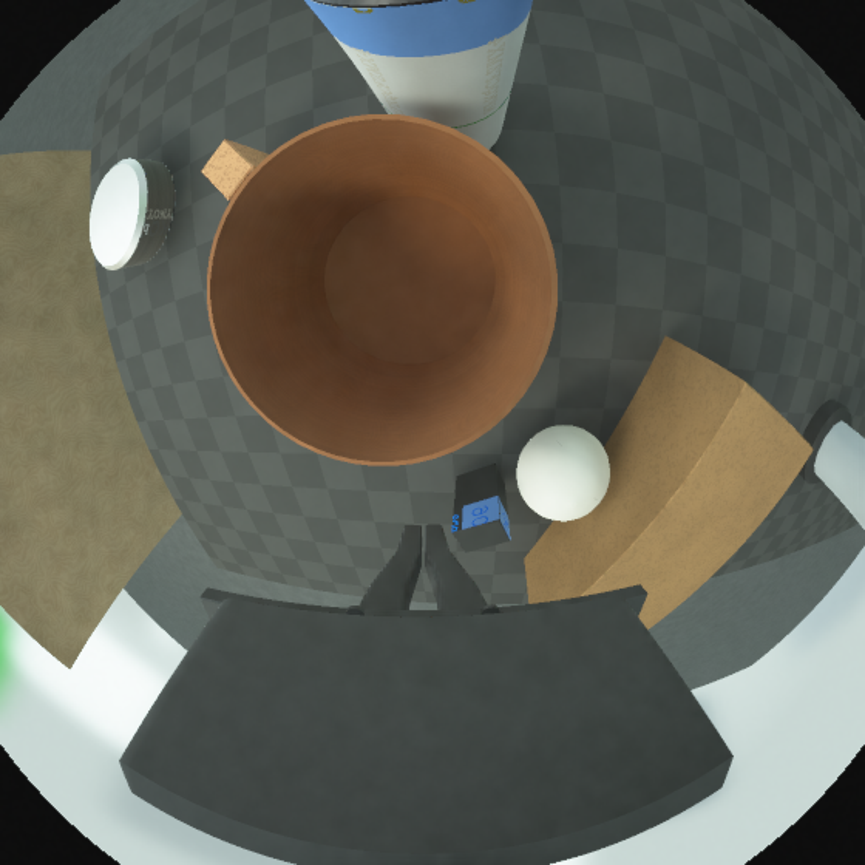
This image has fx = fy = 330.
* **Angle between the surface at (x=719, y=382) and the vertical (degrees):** 0
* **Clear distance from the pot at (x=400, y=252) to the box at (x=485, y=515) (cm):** 7.0
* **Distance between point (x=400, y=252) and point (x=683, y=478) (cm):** 17.9
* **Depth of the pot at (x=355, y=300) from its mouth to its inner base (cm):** 8.2
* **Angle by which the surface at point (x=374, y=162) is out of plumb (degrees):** 6
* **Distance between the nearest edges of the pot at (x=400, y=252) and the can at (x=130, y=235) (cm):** 12.8
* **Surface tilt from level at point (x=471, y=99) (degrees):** 90
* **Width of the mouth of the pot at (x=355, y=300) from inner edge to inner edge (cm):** 11.4
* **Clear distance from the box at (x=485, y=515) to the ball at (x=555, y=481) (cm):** 1.3
